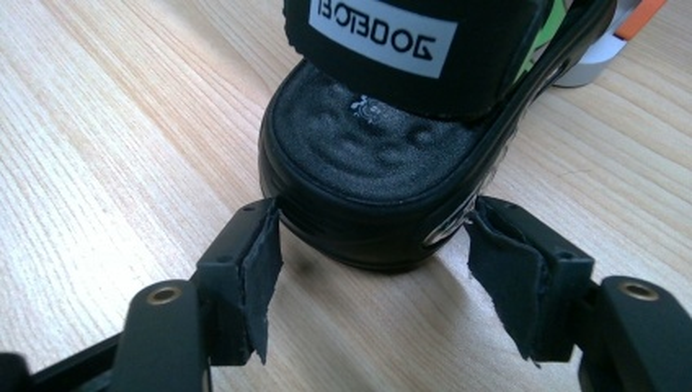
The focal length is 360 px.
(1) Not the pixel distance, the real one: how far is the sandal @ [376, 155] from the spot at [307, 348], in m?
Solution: ~0.059 metres
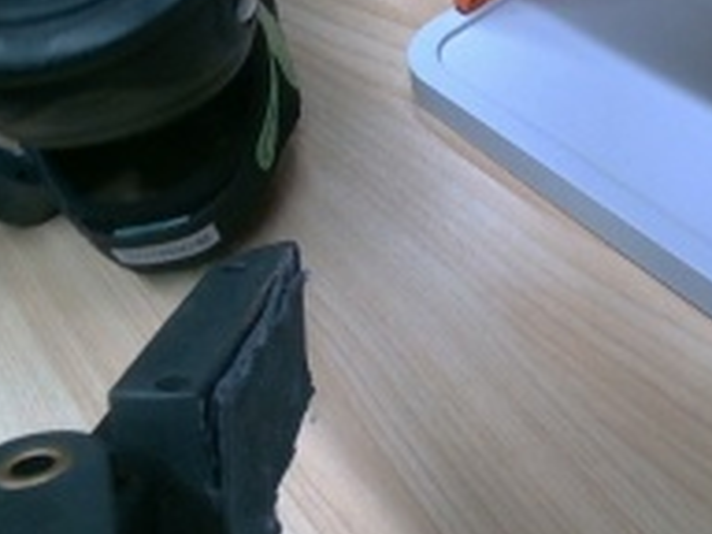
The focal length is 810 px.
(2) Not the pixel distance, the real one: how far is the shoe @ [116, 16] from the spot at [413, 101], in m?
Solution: ~0.102 metres
